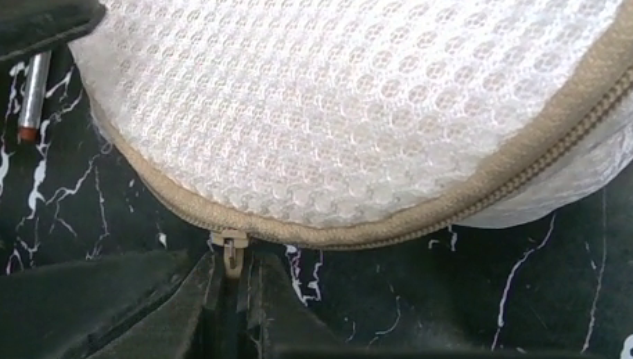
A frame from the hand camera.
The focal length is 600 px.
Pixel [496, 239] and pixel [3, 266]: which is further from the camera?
Pixel [3, 266]

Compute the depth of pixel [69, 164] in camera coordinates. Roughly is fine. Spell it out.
Thirty-two centimetres

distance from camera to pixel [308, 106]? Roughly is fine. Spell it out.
Twelve centimetres

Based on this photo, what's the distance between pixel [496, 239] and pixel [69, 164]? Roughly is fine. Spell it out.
Twenty-two centimetres

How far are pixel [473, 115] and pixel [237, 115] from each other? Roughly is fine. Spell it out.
Five centimetres

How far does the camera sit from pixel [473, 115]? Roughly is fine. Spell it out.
Ten centimetres

